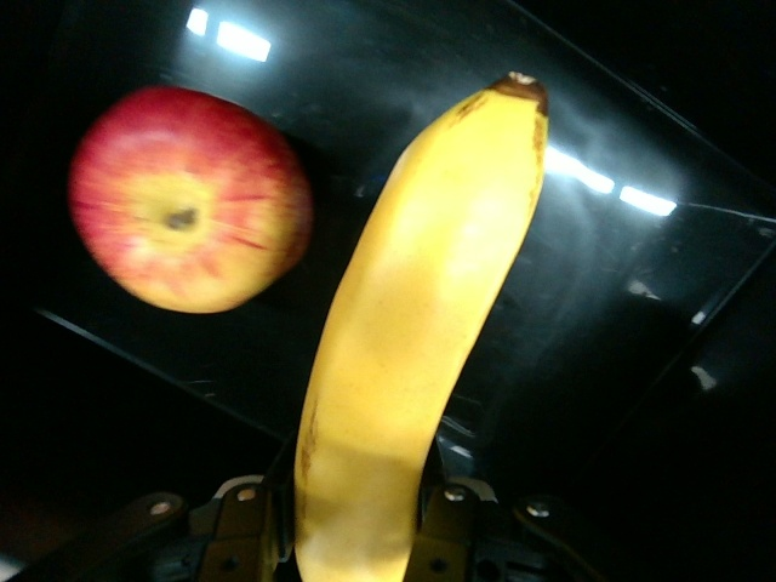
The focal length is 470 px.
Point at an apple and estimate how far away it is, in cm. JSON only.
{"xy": [187, 200], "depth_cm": 13.5}
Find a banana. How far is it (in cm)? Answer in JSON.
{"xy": [411, 352], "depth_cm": 11.1}
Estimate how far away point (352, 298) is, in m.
0.11
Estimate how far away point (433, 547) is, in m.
0.09
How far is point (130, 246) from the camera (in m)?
0.14
